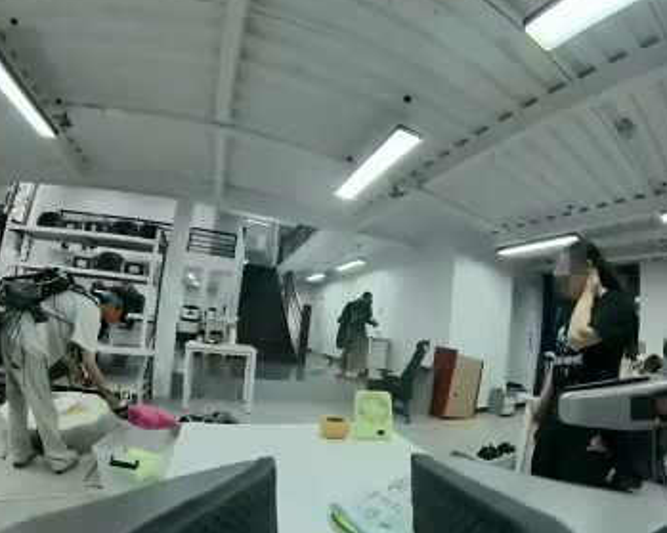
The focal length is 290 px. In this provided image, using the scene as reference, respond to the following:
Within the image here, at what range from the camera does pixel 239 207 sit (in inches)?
151.32

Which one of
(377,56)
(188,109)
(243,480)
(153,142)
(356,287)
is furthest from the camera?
(356,287)

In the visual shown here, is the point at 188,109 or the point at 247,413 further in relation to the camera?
the point at 247,413

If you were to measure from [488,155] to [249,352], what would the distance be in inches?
124.10

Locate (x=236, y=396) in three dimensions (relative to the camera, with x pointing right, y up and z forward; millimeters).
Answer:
(-1339, -1716, 3523)

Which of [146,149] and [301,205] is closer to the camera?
[146,149]

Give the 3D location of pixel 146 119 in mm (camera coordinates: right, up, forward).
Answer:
(-1783, 1477, 2463)

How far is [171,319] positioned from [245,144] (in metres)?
2.219

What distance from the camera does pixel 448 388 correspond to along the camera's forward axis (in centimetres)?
343.8

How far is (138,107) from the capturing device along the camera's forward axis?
7.408 ft

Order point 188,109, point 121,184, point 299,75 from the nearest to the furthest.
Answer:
point 299,75
point 188,109
point 121,184

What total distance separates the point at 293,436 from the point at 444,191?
128.19 inches

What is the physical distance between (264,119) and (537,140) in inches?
93.72

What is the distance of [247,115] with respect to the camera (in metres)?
2.458

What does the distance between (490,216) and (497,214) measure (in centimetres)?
11.1

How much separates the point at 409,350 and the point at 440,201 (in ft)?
7.639

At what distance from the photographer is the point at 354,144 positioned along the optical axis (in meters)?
2.748

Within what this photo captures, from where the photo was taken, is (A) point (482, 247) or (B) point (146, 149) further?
(A) point (482, 247)

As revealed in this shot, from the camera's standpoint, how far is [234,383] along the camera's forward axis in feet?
12.259

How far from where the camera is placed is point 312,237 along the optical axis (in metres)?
4.717

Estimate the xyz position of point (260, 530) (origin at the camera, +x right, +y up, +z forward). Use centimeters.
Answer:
(-2.4, -8.1, 6.6)

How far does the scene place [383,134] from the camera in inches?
100.70

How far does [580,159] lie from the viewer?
2186mm
